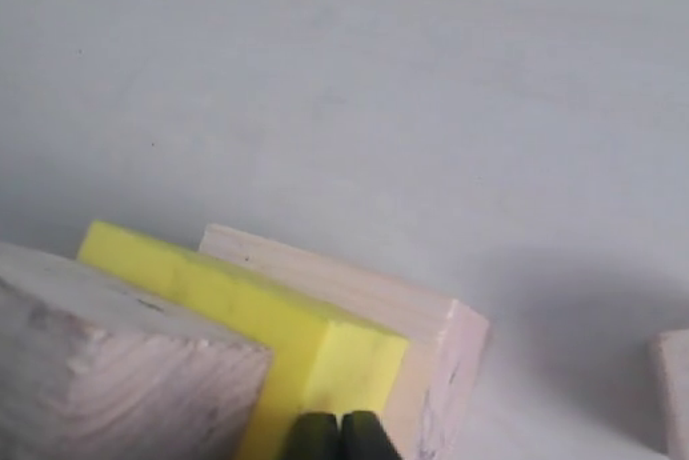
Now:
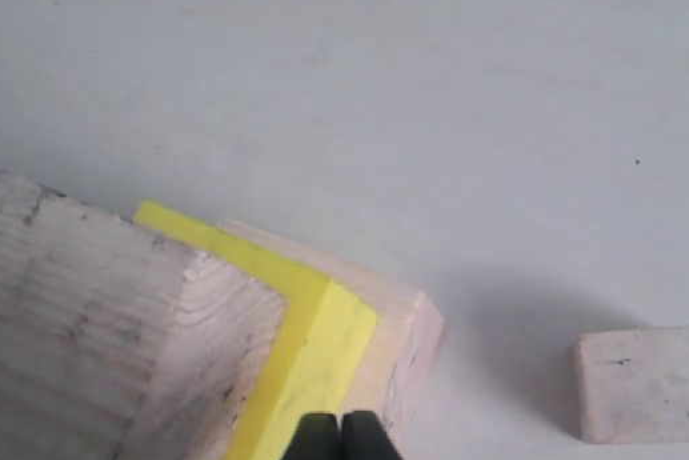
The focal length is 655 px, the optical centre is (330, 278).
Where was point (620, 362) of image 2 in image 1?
out of view
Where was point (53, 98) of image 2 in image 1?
[47, 97]
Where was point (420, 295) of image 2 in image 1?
[453, 303]
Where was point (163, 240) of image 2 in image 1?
[44, 313]
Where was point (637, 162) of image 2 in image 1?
out of view
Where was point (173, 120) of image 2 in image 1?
[173, 110]
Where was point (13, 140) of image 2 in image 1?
[10, 147]
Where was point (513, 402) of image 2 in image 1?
[581, 413]
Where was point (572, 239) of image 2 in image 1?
[642, 212]
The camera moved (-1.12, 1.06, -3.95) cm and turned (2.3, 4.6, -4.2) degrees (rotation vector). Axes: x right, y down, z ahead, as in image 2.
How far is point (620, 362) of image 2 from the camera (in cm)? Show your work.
Match in image 1: out of view, so can't triangulate
Depth by eye ≈ 22.8 cm
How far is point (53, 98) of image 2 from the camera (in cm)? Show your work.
Match in image 1: (47, 97)
Lens distortion: small
Corrected for the turn = (47, 97) rotated by (-2.3, -4.6, 4.2) degrees = (0, 96)
Shift in x = 0 - 53 = -53 px
Pixels from centre = 0 - 330 = -330 px
Depth = (focal length × move right - pixels from centre × move ahead) / shift = (655 × (-1.12) - (-330) × (-3.95)) / (-53) = (-733.6 - 1303.5) / (-53) = -2037.1 / (-53) = 38.4 cm
